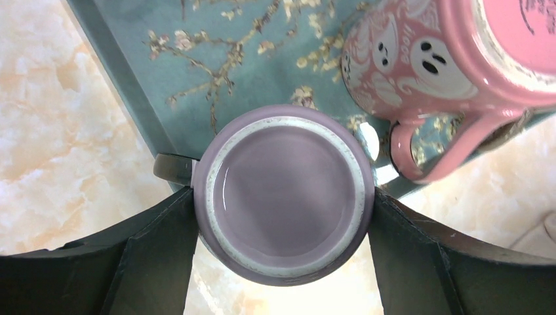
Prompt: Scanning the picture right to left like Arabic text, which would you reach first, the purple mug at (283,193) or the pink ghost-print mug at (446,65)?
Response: the pink ghost-print mug

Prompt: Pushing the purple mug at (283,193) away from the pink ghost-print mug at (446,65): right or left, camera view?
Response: left

